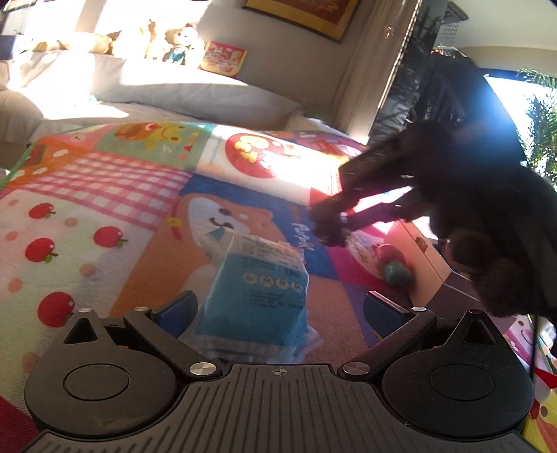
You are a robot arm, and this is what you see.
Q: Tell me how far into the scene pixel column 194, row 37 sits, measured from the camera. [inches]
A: around 48.3 inches
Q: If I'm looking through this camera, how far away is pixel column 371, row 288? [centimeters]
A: around 28.9 centimeters
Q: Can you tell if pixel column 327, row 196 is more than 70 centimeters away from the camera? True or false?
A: false
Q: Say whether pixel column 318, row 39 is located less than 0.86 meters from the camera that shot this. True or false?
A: false
